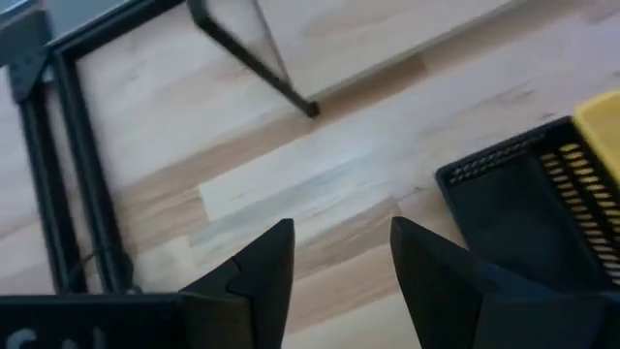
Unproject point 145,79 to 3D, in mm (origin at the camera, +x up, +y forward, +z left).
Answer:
(120, 379, 203)

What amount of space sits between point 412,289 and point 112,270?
35.1cm

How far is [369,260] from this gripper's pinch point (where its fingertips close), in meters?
0.202

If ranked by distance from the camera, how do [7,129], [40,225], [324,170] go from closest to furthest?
[324,170], [40,225], [7,129]

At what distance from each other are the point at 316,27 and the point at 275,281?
28.1 centimetres

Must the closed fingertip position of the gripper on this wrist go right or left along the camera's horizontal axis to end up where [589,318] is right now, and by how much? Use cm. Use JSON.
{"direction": "right", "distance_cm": 2.3}

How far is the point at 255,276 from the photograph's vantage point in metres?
0.065

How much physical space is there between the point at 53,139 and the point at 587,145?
0.548 metres

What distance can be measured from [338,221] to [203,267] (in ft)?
0.489

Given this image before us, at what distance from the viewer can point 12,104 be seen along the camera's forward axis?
40.3cm

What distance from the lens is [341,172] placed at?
0.316 meters

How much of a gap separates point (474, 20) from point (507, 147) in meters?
0.118

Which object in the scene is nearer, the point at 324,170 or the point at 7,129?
the point at 324,170

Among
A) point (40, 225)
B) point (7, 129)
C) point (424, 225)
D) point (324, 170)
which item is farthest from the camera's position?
point (7, 129)

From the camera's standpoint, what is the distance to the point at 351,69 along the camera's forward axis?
28.6 cm

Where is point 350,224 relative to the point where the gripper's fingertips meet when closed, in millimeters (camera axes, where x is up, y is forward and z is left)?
(-26, 197, -26)

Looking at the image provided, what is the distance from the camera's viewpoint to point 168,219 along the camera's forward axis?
343 millimetres

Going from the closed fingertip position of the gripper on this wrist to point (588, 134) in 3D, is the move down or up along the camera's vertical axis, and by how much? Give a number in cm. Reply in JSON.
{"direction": "up", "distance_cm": 5.1}

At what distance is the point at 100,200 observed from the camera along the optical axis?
35.2 centimetres

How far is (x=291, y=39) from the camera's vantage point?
30.3cm

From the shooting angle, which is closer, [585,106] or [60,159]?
[585,106]

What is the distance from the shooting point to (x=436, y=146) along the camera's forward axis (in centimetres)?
30.3

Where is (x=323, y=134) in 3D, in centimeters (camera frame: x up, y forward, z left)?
(4.5, 32.6, -1.0)

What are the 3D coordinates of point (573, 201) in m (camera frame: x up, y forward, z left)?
(-0.020, 0.263, -0.220)

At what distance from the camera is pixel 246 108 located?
1.140 ft

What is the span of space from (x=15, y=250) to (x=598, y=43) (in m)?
0.661
